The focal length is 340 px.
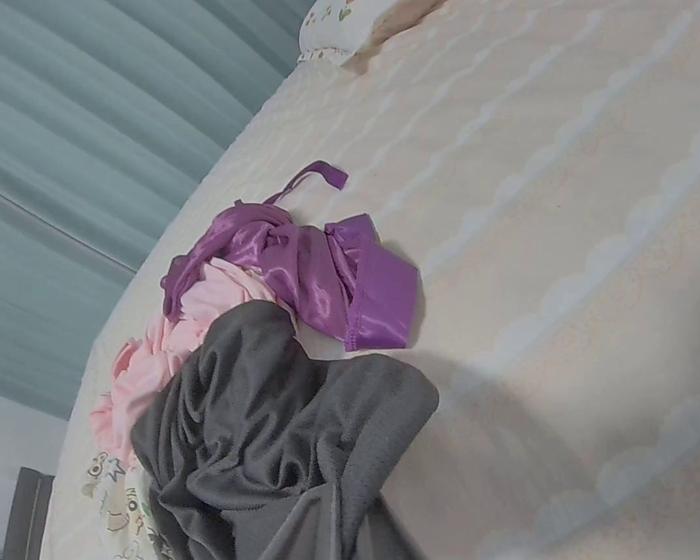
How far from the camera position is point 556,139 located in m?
0.189

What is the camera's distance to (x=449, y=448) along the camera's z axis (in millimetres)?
143

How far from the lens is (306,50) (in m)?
0.916

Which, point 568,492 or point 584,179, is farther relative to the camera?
point 584,179

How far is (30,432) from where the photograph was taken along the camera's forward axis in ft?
5.571

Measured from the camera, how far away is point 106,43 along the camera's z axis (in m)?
1.001

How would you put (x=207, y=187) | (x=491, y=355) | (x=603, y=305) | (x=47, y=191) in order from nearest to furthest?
1. (x=603, y=305)
2. (x=491, y=355)
3. (x=207, y=187)
4. (x=47, y=191)

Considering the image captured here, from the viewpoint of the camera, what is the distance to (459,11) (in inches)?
15.57

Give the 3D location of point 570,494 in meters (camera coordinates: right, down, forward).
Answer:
(0.085, 0.079, 0.100)

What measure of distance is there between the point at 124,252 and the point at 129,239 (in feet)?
0.270

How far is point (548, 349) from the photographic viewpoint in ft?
0.448

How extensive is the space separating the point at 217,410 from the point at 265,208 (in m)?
0.201

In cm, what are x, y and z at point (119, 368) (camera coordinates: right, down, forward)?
(-23.4, 8.6, 29.1)

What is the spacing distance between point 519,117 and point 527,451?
218mm

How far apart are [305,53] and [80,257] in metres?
1.457

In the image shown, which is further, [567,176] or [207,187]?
[207,187]

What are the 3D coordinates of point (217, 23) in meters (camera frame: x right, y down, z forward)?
(-0.511, -1.038, 1.119)

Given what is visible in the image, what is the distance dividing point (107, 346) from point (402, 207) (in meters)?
1.177

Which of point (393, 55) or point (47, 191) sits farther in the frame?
point (47, 191)

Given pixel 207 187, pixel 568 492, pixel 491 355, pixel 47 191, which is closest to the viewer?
pixel 568 492

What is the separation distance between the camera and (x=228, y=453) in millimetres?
185

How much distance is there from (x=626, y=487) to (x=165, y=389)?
0.273m

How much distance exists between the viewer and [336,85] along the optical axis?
1.793 feet
